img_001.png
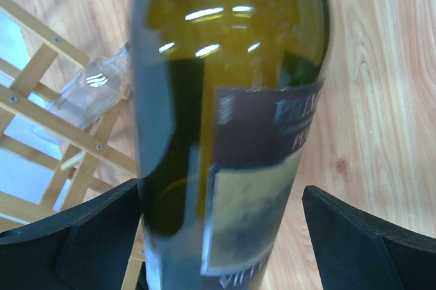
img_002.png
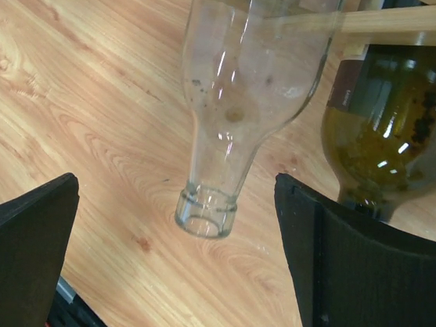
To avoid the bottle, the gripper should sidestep left.
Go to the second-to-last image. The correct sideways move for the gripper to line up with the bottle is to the left.
